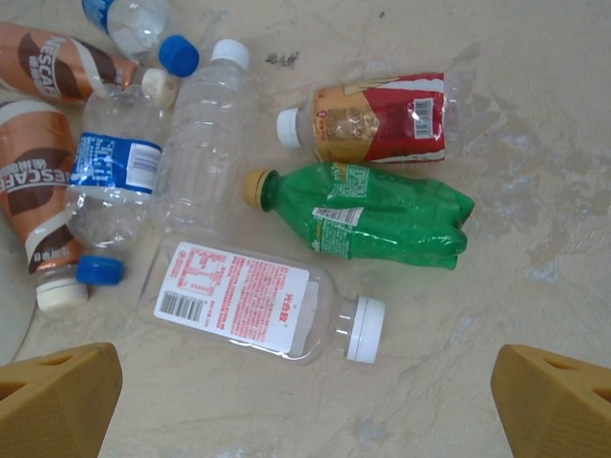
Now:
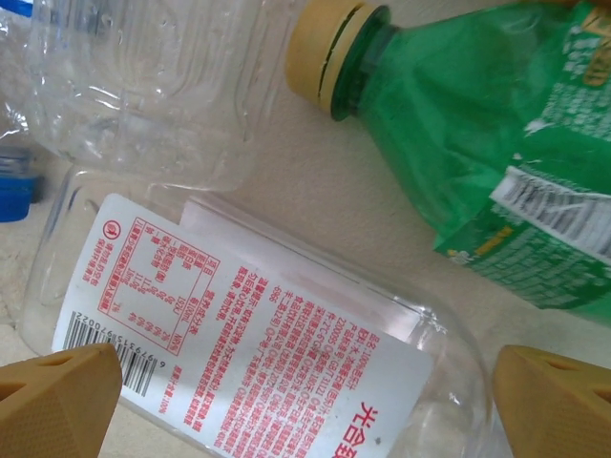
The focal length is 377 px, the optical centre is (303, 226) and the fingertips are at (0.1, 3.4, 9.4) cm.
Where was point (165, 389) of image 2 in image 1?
[207, 314]
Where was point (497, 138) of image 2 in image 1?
[317, 201]
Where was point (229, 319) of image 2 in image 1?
[232, 275]
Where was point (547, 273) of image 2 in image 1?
[337, 235]
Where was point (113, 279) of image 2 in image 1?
[183, 272]
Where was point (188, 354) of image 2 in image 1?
[216, 294]
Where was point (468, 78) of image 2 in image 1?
[306, 186]
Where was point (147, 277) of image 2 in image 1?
[197, 268]
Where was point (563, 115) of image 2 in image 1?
[338, 192]
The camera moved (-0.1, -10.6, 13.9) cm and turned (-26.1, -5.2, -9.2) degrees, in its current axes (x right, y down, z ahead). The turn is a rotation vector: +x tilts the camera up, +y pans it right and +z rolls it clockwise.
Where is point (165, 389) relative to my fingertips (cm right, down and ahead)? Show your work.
Match in image 1: (207, 314)
Lens distortion: small
With the camera's turn undone = (207, 314) rotated by (26.1, 5.2, 9.2) degrees = (244, 126)
Parallax in y = 126 - 389 = -263 px
Pixels from centre = 126 - 226 = -100 px
Depth = (focal length · move down - pixels from centre · move ahead) / parallax = (377 · (-10.6) - (-100) · 13.9) / (-263) = (-3996.2 - (-1390)) / (-263) = -2606.2 / (-263) = 9.9 cm
Right of the camera = (x - centre x) · depth / focal length = (165 - 303) · 9.9 / 377 = -3.6 cm
Down from the camera = (y - centre y) · depth / focal length = (389 - 226) · 9.9 / 377 = 4.3 cm
Offset = (right, down, depth) - fingertips = (-3.6, 4.3, 9.9) - (0.1, 3.4, 9.4) = (-3.7, 0.9, 0.5) cm
If I closed now, would that point be between the fingertips? maybe
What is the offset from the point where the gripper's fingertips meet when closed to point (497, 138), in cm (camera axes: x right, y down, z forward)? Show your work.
Match in image 1: (317, 201)
Lens distortion: small
With the camera's turn undone = (317, 201) rotated by (26.1, 5.2, 9.2) degrees = (377, 15)
Parallax in y = 15 - 138 = -123 px
Pixels from centre = 15 - 226 = -211 px
Depth = (focal length · move down - pixels from centre · move ahead) / parallax = (377 · (-10.6) - (-211) · 13.9) / (-123) = (-3996.2 - (-2932.9)) / (-123) = -1063.3 / (-123) = 8.6 cm
Right of the camera = (x - centre x) · depth / focal length = (497 - 303) · 8.6 / 377 = 4.4 cm
Down from the camera = (y - centre y) · depth / focal length = (138 - 226) · 8.6 / 377 = -2.0 cm
Offset = (right, down, depth) - fingertips = (4.4, -2.0, 8.6) - (0.1, 3.4, 9.4) = (4.3, -5.4, -0.8) cm
If I closed now, would that point be between the fingertips? no
